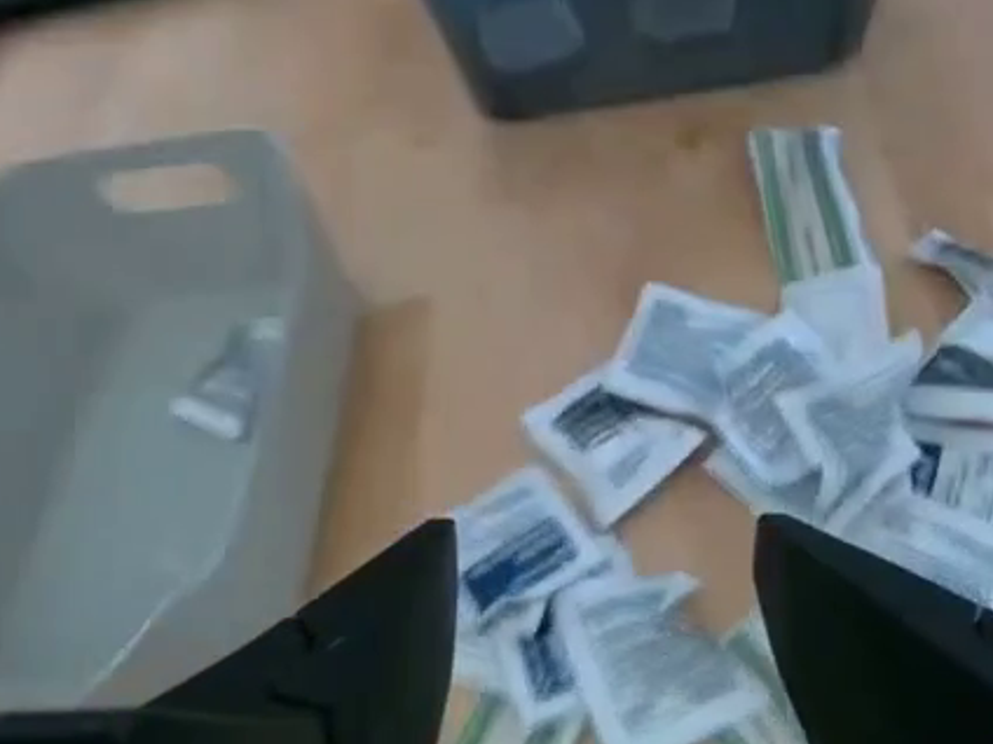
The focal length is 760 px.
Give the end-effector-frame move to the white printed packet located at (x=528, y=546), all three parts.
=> 1.1 cm left / 7.0 cm down / 12.0 cm forward
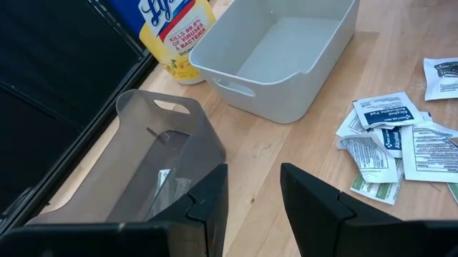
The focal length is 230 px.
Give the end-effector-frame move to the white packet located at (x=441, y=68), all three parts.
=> 20.0 cm right / 3.6 cm up / 14.1 cm forward
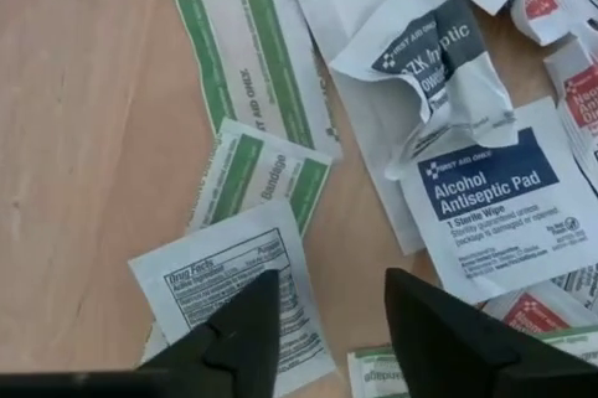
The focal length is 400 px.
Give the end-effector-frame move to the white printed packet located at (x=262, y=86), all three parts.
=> 1.9 cm left / 5.0 cm up / 2.5 cm forward
